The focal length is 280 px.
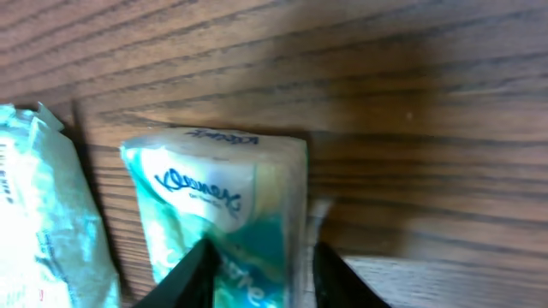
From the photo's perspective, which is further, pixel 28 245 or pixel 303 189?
pixel 28 245

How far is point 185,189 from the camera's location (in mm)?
81

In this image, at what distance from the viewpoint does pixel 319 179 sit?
0.301ft

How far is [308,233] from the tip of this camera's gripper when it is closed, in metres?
0.015

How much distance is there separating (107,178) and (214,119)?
0.208ft

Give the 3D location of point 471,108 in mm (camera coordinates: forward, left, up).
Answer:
(72, -52, 12)

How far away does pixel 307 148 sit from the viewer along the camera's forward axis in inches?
3.52

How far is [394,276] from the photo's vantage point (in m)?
0.095

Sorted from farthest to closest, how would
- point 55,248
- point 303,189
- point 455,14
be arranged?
point 55,248 → point 303,189 → point 455,14

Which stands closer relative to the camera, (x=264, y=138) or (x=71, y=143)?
(x=264, y=138)

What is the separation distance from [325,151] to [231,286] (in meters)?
0.052

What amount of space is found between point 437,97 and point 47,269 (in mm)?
152

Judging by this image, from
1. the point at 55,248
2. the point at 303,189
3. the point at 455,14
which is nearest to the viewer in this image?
the point at 455,14

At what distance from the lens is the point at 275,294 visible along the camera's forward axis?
0.085 metres

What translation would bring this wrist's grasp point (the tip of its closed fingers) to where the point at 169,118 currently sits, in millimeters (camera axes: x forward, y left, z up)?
(8, 37, 48)

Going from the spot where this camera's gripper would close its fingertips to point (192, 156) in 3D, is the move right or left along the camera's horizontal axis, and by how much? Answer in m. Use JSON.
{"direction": "left", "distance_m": 0.022}

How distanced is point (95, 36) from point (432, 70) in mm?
113

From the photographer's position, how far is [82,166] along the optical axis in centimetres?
12.5

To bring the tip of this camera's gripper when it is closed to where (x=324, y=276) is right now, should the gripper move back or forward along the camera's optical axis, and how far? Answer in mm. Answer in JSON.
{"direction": "back", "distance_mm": 19}

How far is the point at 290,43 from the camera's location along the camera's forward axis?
8.1 cm

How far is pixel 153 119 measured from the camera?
0.344 ft

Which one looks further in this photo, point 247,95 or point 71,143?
point 71,143

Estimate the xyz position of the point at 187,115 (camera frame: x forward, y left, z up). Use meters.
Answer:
(0.099, 0.030, 0.014)

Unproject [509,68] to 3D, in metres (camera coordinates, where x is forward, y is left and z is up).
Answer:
(0.067, -0.058, 0.021)

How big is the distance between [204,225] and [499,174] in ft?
0.277

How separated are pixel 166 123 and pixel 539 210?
0.389 ft

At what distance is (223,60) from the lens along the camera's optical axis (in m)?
0.089
